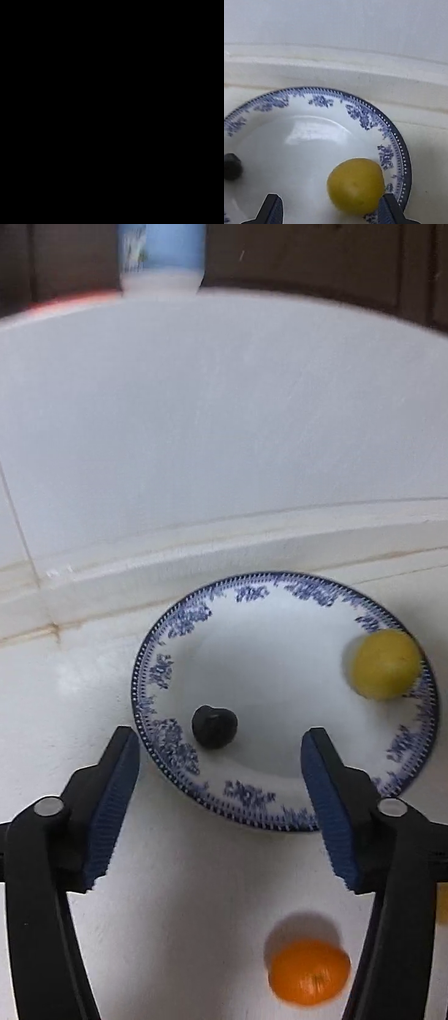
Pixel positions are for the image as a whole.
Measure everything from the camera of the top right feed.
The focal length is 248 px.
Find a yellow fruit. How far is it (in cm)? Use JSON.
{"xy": [355, 186], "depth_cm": 18.5}
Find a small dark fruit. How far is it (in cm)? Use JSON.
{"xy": [230, 166], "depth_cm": 22.5}
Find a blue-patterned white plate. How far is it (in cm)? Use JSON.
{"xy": [302, 138], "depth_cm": 26.9}
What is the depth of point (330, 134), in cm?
27.2
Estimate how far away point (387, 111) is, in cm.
29.8
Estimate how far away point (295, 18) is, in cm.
25.8
